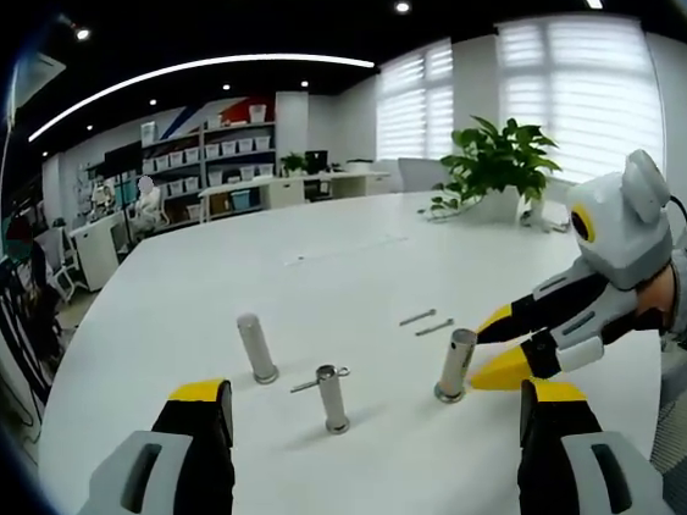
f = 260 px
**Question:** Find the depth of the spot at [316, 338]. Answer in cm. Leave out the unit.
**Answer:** 26.8

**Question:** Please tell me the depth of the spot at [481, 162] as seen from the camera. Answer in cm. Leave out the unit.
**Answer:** 69.2

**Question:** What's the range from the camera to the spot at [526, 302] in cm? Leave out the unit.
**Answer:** 17.0

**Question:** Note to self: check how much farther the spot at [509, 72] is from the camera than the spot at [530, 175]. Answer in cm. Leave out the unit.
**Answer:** 108.6

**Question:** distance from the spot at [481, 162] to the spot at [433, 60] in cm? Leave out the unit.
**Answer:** 318.1

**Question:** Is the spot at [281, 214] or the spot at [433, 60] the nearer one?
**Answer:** spot at [281, 214]

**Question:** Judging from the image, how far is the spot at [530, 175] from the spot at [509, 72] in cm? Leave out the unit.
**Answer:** 224.9

